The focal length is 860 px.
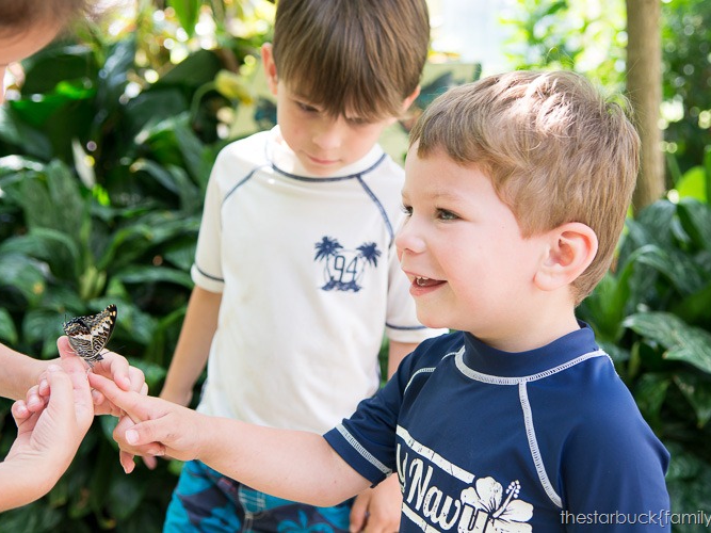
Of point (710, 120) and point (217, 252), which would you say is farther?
point (710, 120)

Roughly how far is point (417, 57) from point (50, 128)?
2.60m

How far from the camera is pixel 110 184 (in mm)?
3898

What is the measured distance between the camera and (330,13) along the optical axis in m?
1.81

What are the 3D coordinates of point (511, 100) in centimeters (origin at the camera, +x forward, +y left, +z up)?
(137, -25, 27)

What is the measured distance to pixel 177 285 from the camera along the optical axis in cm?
346

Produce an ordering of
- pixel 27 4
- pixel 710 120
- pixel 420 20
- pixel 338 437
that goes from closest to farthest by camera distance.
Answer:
pixel 27 4 → pixel 338 437 → pixel 420 20 → pixel 710 120

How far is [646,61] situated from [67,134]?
260cm

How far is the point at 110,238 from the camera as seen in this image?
3.56m

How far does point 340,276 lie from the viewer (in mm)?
1894

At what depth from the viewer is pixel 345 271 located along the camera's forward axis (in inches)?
74.6

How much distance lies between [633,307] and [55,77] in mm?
3033

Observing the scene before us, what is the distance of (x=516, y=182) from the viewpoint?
4.28 feet

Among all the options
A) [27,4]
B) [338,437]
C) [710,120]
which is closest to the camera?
[27,4]

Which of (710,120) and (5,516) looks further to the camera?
(710,120)

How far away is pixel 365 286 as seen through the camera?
1.90 metres

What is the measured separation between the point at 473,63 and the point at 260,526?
2136 mm

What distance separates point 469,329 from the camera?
1.37 m

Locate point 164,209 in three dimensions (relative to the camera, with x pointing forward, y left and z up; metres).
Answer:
(3.77, 0.83, 0.25)

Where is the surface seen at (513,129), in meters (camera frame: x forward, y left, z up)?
(1.33, -0.24, 0.21)

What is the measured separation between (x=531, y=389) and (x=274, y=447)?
511 millimetres

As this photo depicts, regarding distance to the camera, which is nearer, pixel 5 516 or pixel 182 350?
pixel 182 350

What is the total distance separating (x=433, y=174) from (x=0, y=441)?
243 centimetres
